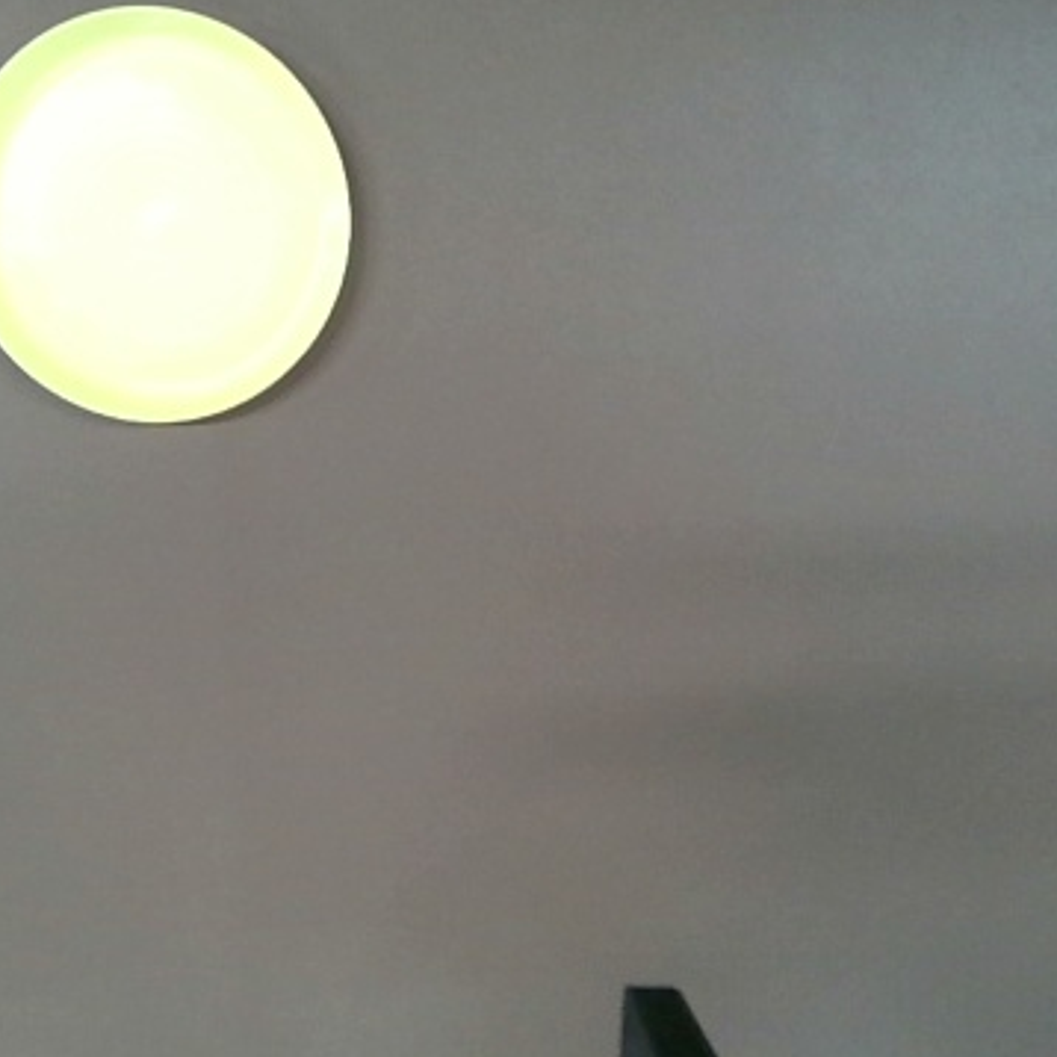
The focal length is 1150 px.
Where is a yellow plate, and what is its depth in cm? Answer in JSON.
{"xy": [152, 214], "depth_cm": 53.7}
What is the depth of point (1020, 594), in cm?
58.8
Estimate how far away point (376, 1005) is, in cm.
64.5
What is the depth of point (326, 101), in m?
0.530
